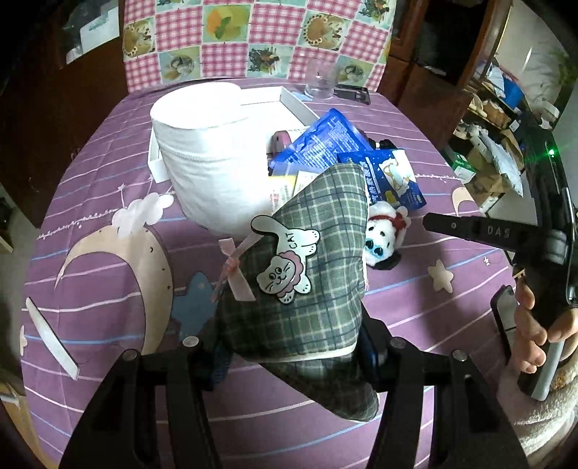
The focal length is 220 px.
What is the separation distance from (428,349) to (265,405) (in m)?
0.180

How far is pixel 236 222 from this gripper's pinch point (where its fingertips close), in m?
0.104

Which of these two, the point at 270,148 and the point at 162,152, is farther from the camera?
the point at 270,148

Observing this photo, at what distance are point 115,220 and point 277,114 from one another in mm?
344

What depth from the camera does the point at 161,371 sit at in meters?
0.063

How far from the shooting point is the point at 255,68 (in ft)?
1.552

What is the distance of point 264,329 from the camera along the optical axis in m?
0.084

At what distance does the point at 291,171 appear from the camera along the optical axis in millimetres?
249

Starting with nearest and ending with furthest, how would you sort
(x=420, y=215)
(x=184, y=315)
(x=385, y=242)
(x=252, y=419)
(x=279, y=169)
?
1. (x=252, y=419)
2. (x=184, y=315)
3. (x=385, y=242)
4. (x=279, y=169)
5. (x=420, y=215)

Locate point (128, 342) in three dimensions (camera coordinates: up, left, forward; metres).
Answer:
(-0.100, 0.163, 0.157)

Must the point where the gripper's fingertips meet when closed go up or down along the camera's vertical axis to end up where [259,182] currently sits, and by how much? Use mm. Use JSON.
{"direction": "up", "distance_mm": 82}

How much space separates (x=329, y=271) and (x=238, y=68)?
2.108 feet

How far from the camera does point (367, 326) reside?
9.0 centimetres

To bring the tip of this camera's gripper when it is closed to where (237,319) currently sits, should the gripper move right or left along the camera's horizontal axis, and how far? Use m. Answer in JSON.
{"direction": "left", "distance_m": 0.024}

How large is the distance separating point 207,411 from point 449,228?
0.270 m

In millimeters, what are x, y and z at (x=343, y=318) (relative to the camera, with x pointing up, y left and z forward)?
(-29, -19, 80)

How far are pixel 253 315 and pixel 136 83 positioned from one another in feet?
2.362

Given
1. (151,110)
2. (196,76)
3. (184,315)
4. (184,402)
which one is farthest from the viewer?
(196,76)

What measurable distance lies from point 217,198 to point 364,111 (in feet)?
1.532

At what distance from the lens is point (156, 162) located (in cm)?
23.4

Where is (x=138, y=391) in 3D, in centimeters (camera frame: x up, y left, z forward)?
(-5.0, 5.2, 4.7)

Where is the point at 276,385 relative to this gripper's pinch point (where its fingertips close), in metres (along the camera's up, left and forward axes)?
(-0.090, 0.015, 0.034)

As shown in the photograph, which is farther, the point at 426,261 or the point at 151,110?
the point at 426,261

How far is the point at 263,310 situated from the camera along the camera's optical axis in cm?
8.6

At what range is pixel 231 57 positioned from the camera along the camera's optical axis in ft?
1.379

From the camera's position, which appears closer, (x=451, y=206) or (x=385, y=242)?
(x=385, y=242)

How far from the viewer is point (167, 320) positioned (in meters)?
0.178
